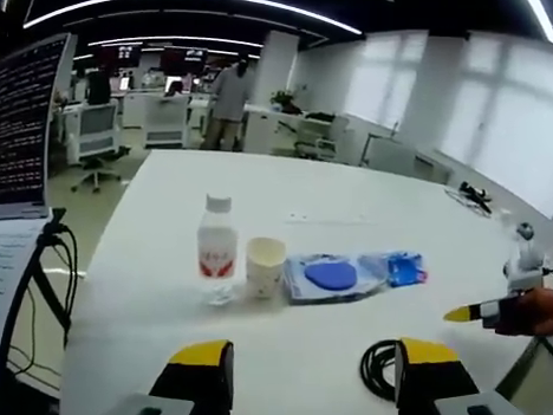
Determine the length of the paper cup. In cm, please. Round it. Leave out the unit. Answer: 10
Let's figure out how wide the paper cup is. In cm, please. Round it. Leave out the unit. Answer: 5
